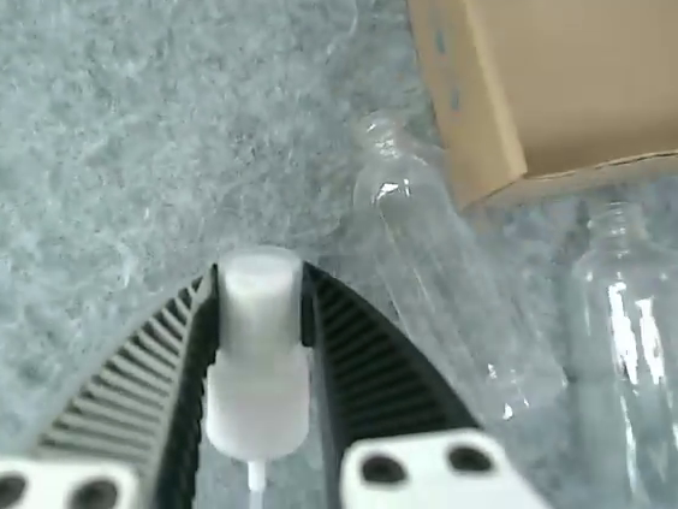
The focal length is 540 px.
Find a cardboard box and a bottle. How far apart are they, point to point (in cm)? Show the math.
Cardboard box: pixel (548, 63), depth ~ 23.8 cm
Bottle: pixel (457, 315), depth ~ 21.0 cm
Offset across the image ~ 11.6 cm
Depth offset = 23.8 - 21.0 = 2.8 cm
Straight-line distance = sqrt(offset across the image**2 + depth offset**2) = sqrt(11.6**2 + 2.8**2) = 11.9 cm
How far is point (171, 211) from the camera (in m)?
0.223
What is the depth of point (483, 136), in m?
0.193
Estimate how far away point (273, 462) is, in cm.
19.8
